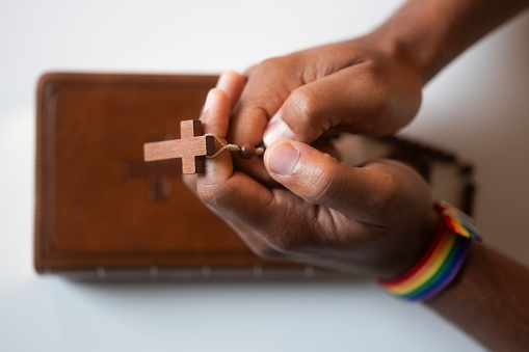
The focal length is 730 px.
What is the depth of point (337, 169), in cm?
35.3
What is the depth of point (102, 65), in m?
0.56
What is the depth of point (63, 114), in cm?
52.5
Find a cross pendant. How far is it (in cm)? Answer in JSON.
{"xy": [183, 147], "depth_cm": 37.6}
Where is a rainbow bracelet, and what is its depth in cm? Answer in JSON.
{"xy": [437, 258], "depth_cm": 43.9}
